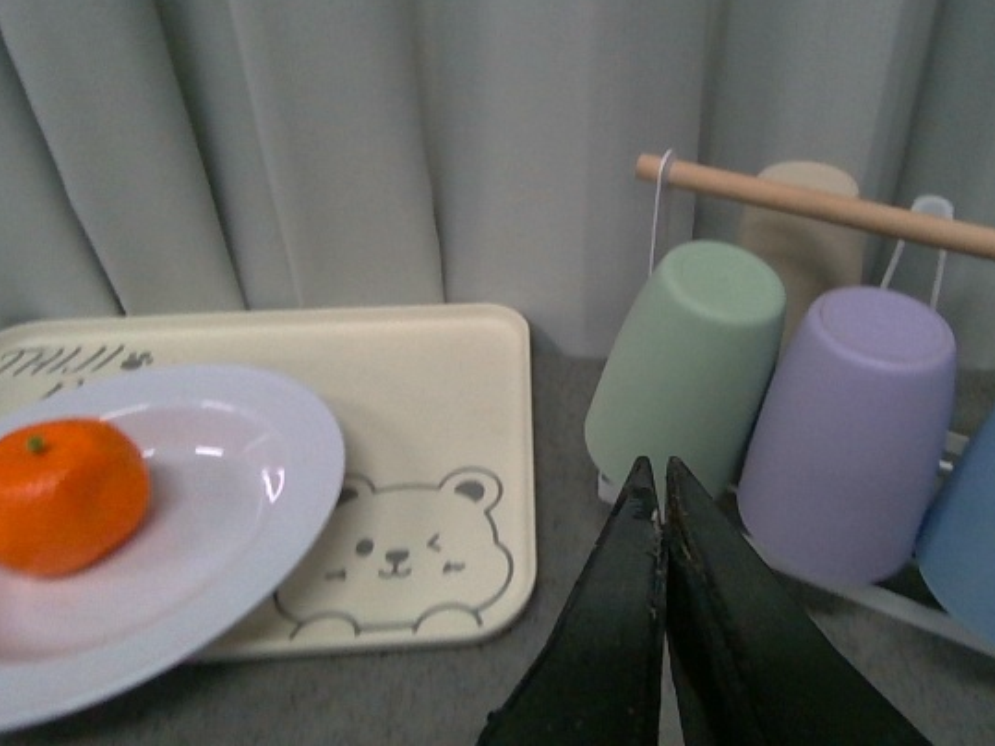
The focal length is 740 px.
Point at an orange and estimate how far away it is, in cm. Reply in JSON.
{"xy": [69, 479], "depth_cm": 33.2}
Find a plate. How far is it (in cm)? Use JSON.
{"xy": [240, 445], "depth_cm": 41.8}
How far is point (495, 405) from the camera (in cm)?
46.7
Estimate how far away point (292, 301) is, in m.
0.53
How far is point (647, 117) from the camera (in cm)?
43.1
